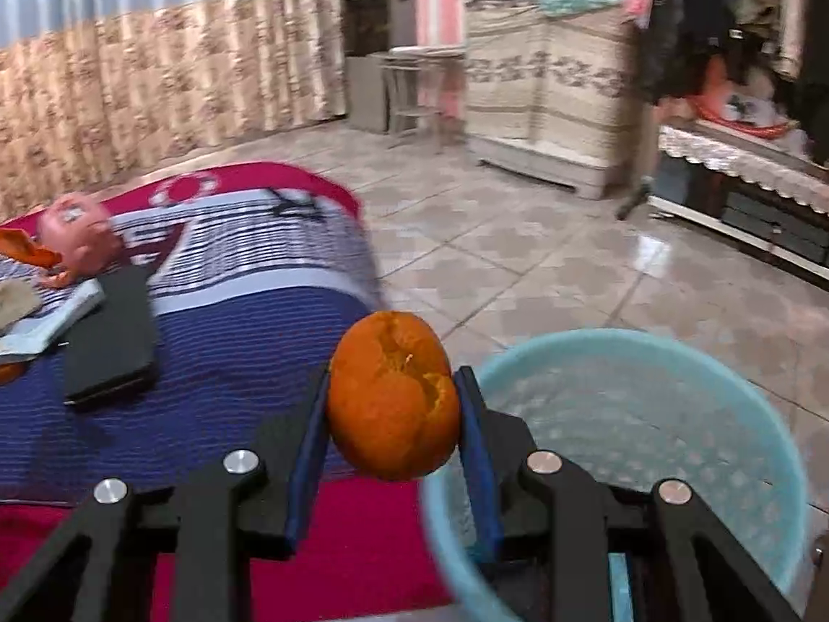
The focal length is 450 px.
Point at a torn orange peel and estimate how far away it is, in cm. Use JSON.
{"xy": [394, 396], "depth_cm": 9.5}
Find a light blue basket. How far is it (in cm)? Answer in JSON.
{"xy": [627, 439], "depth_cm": 31.5}
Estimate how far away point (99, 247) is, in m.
0.368
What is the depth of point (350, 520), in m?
0.185
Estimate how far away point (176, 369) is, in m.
0.269
